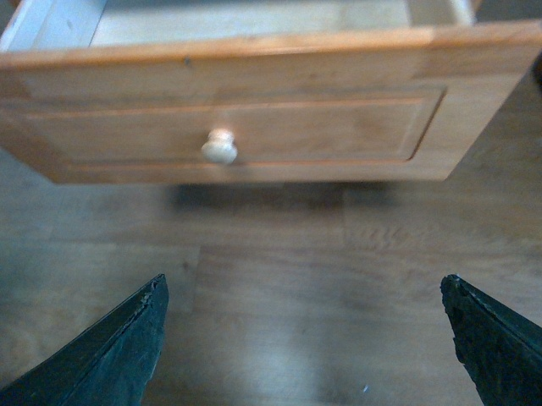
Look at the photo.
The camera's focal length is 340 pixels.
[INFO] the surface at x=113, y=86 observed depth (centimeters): 20.6
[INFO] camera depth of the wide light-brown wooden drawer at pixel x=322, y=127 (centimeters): 23.5
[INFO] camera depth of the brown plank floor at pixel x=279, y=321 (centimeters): 50.6
